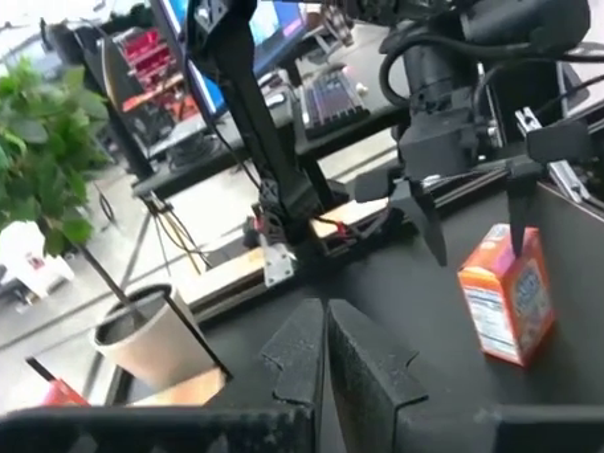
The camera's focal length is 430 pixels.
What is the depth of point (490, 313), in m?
0.397
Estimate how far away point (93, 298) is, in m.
3.246
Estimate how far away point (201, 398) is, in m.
0.527
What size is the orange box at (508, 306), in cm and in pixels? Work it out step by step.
Physical size ≈ 13.7 cm
Edge pixels: (493, 226), (520, 364)
Size in the image = √((520 − 493)² + (364 − 226)²) = 141 px
